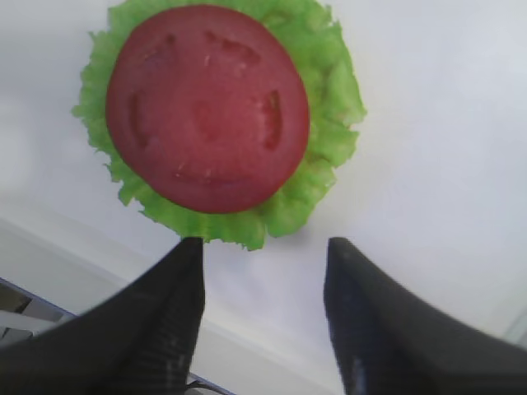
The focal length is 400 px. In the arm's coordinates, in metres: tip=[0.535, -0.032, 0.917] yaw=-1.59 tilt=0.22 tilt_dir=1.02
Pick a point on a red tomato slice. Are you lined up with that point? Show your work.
Red tomato slice: at (207, 110)
Going straight down, the gripper lands at: (287, 208)
Offset right in the picture ≈ -0.030 m
Offset up in the picture ≈ 0.043 m
Picture right, in the arm's axes = (cos(yaw), sin(yaw)) = (cos(-1.59), sin(-1.59)) = (-0.019, -1.000)
Picture up, in the arm's axes = (-sin(yaw), cos(yaw)) = (1.000, -0.019)
Move = offset right × picture right + offset up × picture up = -0.030 × (-0.019, -1.000) + 0.043 × (1.000, -0.019) = (0.044, 0.029) m
New position = tip + move = (0.535, -0.032) + (0.044, 0.029) = (0.579, -0.003) m
Distance to move = √(0.044² + 0.029²) = 0.053 m
Lined up (within 0.02 m)? 0.053 ≥ 0.02, so no
